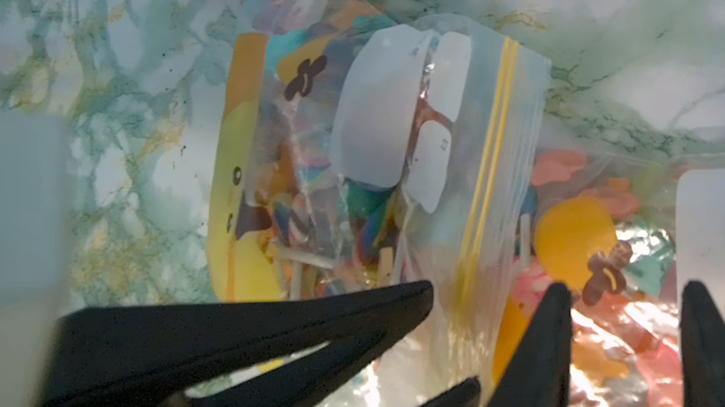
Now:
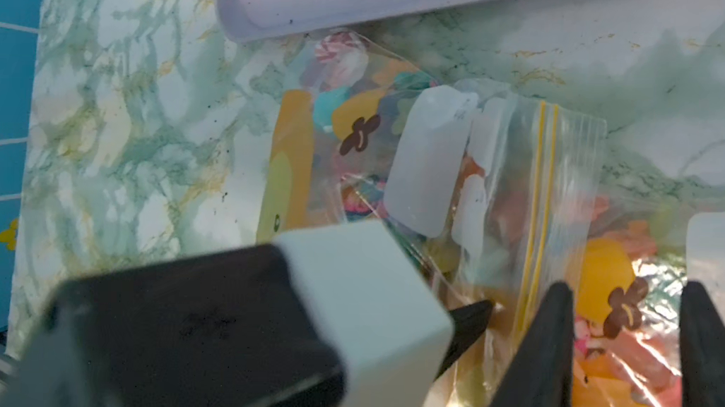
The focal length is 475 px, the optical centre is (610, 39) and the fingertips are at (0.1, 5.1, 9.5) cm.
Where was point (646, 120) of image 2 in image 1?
[634, 68]
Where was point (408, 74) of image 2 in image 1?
[368, 17]
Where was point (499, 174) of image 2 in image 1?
[463, 121]
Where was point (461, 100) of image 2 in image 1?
[418, 39]
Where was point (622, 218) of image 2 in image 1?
[604, 175]
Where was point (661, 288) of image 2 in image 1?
[647, 253]
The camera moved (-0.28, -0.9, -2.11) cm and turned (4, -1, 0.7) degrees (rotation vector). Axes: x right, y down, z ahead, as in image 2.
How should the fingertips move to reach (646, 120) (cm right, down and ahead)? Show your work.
Match in image 1: (634, 68)
Lens distortion: small, but non-square pixels can throw off triangulation
Estimated depth ≈ 19.5 cm
Right of the camera ≈ 1.5 cm
Down from the camera ≈ 3.1 cm
From the fingertips = (right, down, depth) - fingertips = (1.5, 3.1, 19.5) - (0.1, 5.1, 9.5) = (1.4, -2.0, 10.0) cm
Between the fingers? no
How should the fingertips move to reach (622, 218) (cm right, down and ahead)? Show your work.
Match in image 1: (604, 175)
Lens distortion: small
With the camera's turn undone = (604, 175) rotated by (-4, 1, -0.7) degrees = (614, 212)
Disparity in x = 614 - 622 = -8 px, too small to triangulate
Estimated depth ≈ 18.8 cm
Right of the camera ≈ 0.5 cm
Down from the camera ≈ 6.6 cm
From the fingertips = (right, down, depth) - fingertips = (0.5, 6.6, 18.8) - (0.1, 5.1, 9.5) = (0.4, 1.5, 9.3) cm
Between the fingers? no
